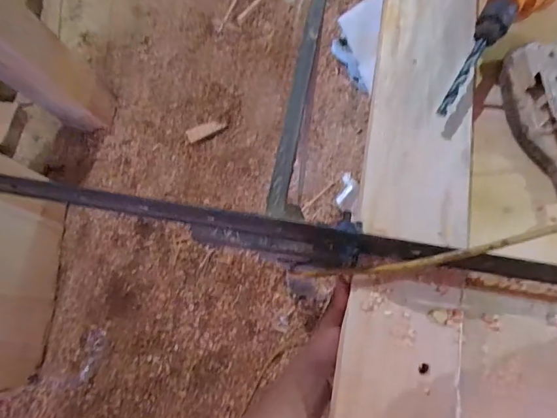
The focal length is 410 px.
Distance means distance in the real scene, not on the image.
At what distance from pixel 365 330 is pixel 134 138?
1210 mm

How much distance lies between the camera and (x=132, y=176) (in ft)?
4.506

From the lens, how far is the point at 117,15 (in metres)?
1.709

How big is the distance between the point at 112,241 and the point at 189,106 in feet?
1.804

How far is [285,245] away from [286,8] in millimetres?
1378

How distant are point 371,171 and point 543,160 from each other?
0.210 m

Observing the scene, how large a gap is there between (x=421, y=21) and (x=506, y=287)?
36.0cm

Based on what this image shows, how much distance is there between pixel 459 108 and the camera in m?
0.514

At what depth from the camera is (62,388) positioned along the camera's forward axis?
116.5 cm

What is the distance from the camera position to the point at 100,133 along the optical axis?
1418mm

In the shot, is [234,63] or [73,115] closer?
[73,115]

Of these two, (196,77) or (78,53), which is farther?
(196,77)

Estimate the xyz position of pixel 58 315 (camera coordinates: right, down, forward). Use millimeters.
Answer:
(-640, 309, 1197)

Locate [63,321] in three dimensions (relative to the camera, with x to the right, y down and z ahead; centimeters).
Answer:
(-62.7, 32.8, 119.8)

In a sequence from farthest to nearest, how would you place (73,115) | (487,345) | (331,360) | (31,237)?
(73,115) > (31,237) > (331,360) > (487,345)

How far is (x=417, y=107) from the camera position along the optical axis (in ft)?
1.708

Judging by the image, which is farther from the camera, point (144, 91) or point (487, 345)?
point (144, 91)

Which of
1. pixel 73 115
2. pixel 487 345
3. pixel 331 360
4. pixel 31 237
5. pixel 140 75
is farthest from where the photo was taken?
pixel 140 75

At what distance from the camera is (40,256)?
1.293m

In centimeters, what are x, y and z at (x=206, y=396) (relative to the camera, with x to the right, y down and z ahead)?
(-20.2, 52.9, 116.2)

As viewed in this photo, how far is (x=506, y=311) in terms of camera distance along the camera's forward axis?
436 mm

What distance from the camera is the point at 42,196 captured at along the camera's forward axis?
45.5 centimetres

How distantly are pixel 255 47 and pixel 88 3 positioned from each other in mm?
714
